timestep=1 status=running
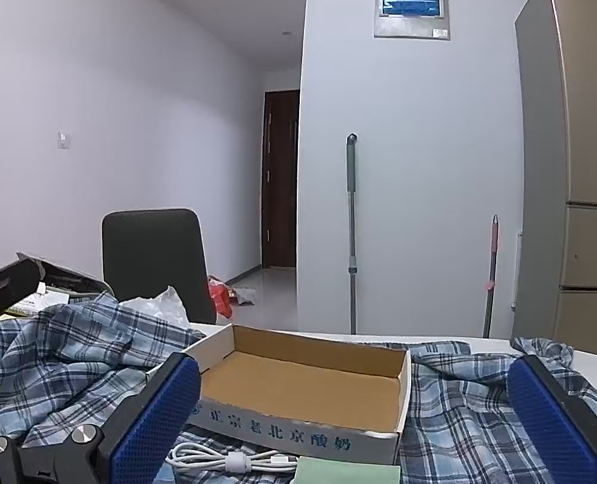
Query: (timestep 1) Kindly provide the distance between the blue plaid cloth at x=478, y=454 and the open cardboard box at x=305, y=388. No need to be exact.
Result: 206 millimeters
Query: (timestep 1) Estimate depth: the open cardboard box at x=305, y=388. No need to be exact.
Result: 391 millimeters
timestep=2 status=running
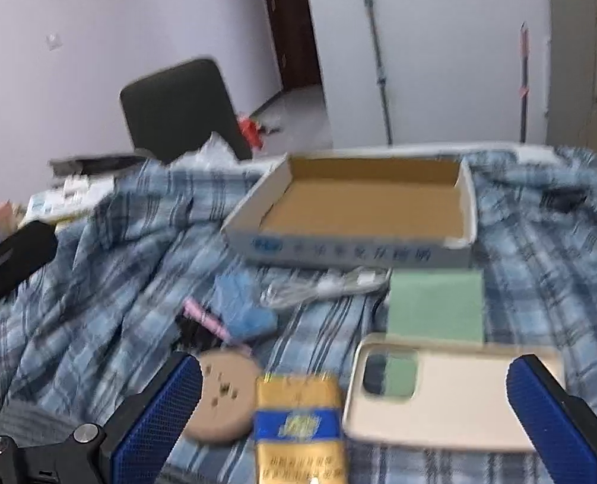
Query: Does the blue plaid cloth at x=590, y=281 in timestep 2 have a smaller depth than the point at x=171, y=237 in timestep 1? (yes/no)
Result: Yes
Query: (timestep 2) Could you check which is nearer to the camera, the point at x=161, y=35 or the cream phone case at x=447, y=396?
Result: The cream phone case at x=447, y=396
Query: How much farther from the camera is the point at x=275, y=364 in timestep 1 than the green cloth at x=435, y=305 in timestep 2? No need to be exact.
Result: 207 millimeters
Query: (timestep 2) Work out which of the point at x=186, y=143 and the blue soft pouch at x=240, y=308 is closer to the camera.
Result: The blue soft pouch at x=240, y=308
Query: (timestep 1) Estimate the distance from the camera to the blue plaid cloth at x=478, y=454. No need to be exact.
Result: 241 millimeters
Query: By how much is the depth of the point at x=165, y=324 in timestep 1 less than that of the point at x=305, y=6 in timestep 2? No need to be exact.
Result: 2958 millimeters
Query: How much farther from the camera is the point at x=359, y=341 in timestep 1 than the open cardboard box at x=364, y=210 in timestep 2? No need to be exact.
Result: 120 millimeters
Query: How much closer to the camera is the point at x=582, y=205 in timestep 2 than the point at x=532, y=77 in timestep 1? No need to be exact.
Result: 728 millimeters
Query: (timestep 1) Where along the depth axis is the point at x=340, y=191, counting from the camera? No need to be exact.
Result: 1485 millimeters
